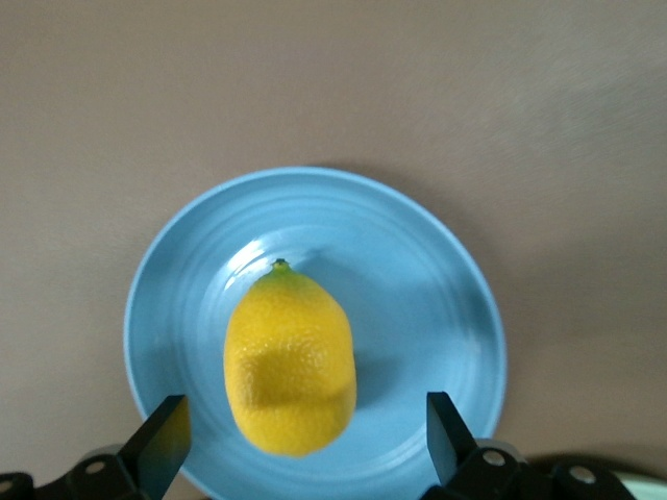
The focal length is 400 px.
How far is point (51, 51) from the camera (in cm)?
22.6
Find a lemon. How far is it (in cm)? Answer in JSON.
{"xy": [290, 377], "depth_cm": 16.4}
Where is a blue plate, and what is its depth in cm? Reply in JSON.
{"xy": [413, 294], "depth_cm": 20.5}
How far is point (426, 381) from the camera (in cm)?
21.2
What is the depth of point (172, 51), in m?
0.215
